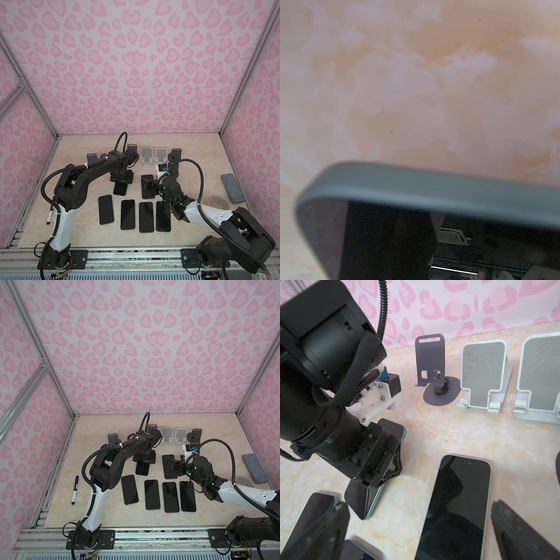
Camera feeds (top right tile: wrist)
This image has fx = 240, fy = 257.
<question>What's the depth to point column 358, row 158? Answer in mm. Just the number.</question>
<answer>82</answer>
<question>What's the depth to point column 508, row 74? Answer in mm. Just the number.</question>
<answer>58</answer>
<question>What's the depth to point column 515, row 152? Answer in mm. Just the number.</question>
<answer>63</answer>
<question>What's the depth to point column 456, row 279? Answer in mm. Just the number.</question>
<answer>80</answer>
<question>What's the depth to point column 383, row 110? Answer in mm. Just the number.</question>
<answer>73</answer>
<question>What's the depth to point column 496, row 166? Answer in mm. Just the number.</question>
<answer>67</answer>
